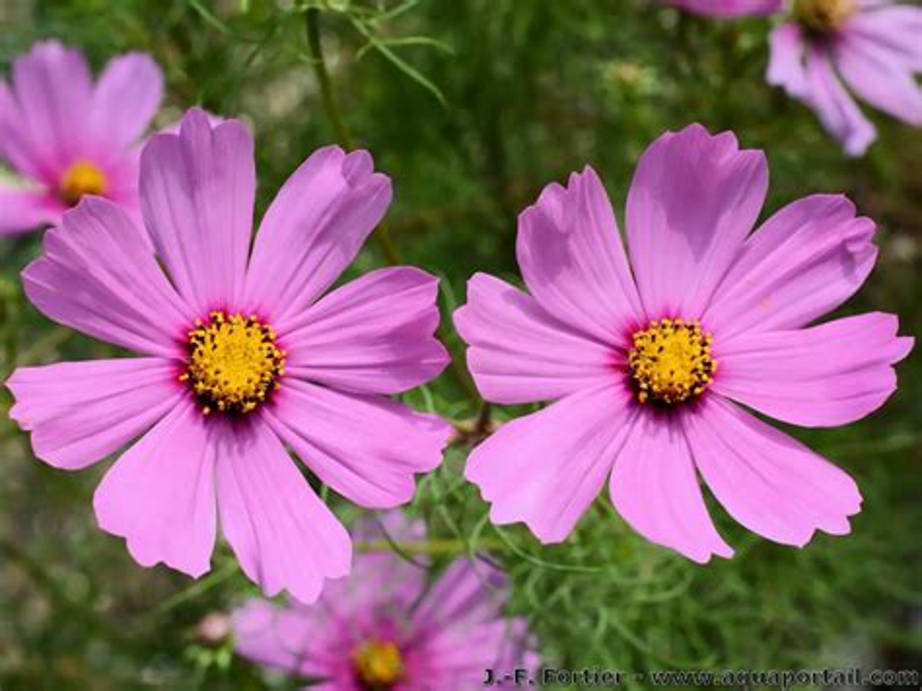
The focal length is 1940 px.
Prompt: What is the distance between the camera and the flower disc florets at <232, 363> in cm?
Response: 29.4 centimeters

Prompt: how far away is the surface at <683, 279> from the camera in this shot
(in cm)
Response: 30.3 centimeters

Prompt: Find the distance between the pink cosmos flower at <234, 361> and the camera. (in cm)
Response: 29.5 centimeters

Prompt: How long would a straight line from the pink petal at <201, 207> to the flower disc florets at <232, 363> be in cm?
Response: 2.4 centimeters

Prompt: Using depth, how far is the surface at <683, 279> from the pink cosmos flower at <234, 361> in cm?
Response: 7.1 centimeters

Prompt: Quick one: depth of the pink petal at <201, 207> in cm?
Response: 29.5 centimeters

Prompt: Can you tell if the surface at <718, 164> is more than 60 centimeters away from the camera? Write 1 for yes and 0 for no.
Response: 0

